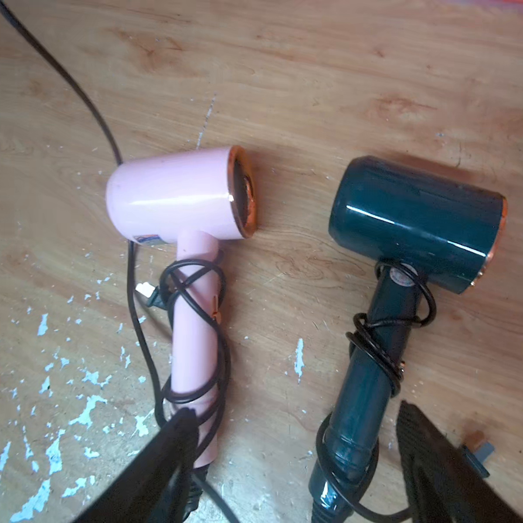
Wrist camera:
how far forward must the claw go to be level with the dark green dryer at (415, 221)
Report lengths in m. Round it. 0.11m
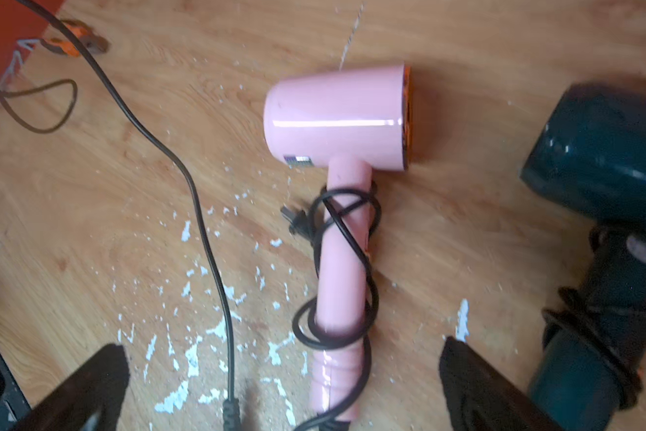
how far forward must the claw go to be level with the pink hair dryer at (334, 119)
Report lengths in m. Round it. 0.17m
